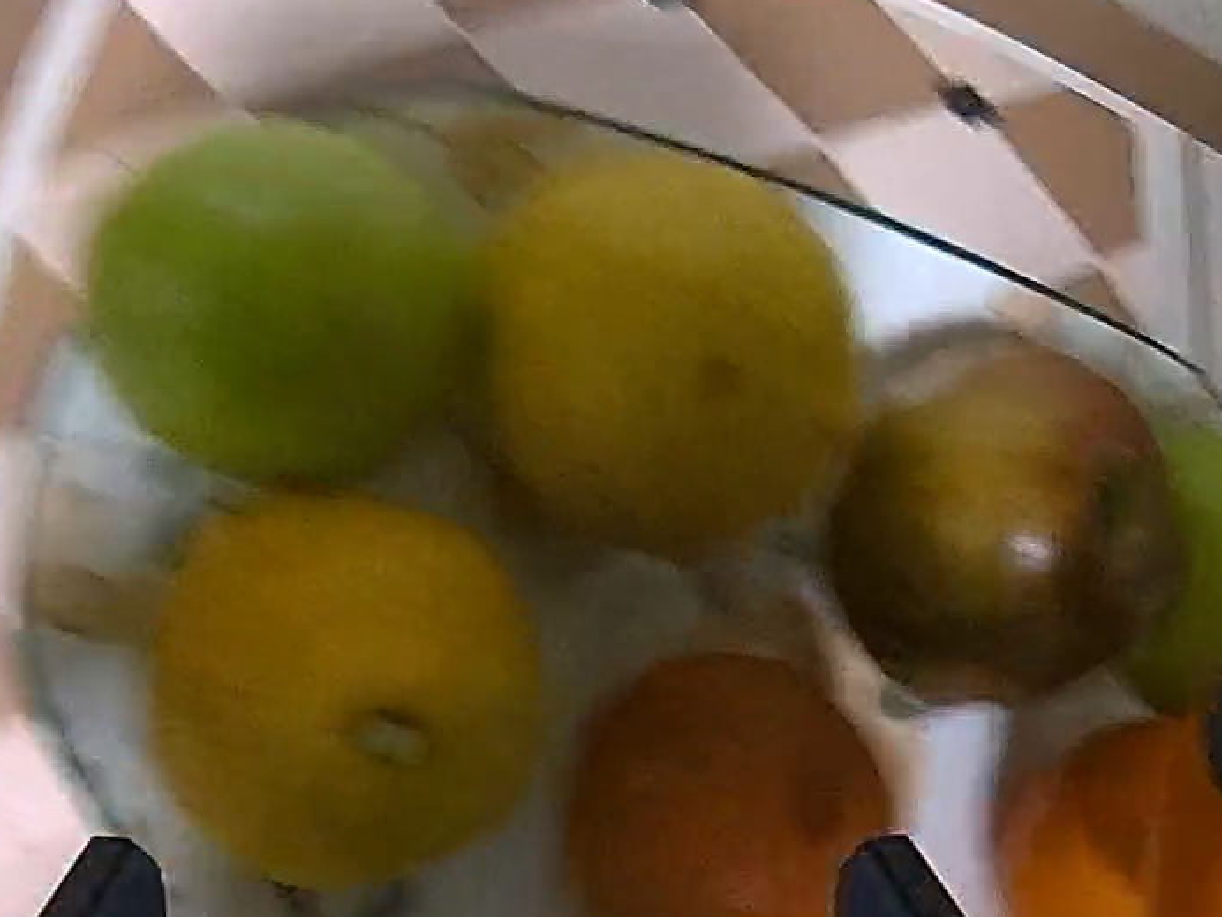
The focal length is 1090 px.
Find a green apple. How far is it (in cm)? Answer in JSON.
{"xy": [274, 294], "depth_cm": 13.5}
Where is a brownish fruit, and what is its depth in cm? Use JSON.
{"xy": [1000, 525], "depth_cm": 15.9}
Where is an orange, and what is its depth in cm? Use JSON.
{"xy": [716, 811], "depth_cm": 15.4}
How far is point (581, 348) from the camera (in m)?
0.148
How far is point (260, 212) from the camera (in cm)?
13.4
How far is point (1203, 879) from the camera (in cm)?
10.9
